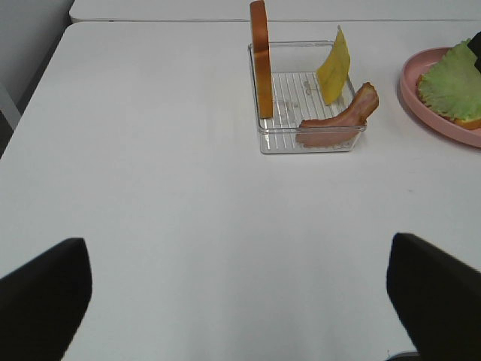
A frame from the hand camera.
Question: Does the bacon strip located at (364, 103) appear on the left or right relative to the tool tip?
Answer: Right!

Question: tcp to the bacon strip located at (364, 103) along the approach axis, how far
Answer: It's 0.344 meters.

